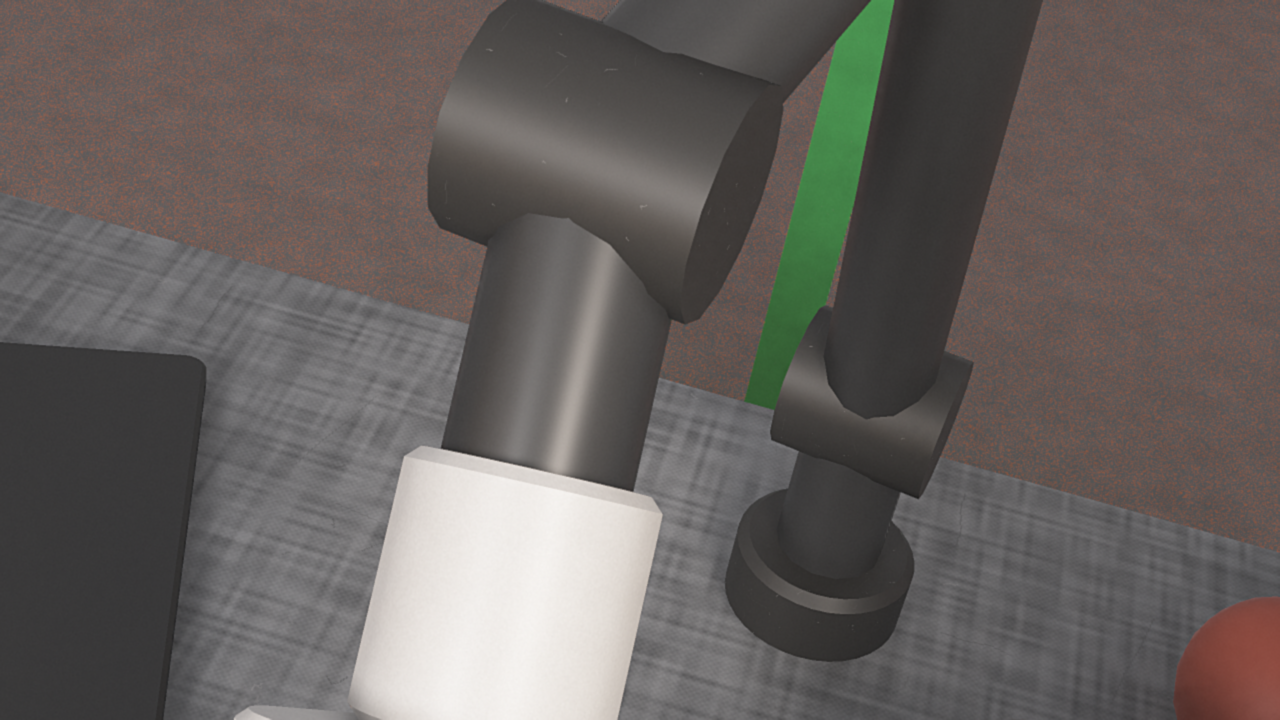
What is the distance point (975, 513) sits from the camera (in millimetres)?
861

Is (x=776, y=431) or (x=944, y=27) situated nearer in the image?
(x=944, y=27)

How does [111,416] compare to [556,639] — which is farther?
[111,416]

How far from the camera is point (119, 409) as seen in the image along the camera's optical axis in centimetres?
80.4

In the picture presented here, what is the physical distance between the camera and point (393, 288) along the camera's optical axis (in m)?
2.46

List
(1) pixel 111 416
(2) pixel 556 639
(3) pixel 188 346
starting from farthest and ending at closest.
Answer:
(3) pixel 188 346 → (1) pixel 111 416 → (2) pixel 556 639

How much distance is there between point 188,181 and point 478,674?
227.0cm

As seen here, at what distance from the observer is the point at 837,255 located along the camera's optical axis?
188.8cm

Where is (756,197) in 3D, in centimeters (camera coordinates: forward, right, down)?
(43.9, 2.6, -3.7)

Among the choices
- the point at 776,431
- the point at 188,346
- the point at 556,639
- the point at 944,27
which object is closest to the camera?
the point at 556,639

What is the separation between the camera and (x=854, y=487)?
28.83 inches

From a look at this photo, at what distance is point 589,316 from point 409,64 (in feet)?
8.37

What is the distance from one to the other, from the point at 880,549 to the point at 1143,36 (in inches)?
110.12

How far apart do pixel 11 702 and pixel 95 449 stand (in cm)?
13.5

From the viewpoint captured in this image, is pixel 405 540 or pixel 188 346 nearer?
pixel 405 540

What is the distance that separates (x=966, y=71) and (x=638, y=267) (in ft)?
0.64

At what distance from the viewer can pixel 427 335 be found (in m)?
0.90

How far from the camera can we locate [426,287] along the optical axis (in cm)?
247.1

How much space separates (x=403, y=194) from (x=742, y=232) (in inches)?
87.46

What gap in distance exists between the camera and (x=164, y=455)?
30.97 inches

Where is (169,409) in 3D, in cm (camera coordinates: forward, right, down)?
(80.9, -19.5, 2.1)

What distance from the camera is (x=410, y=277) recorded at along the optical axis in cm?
248.2

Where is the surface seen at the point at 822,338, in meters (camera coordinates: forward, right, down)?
(0.716, 0.067, -0.008)
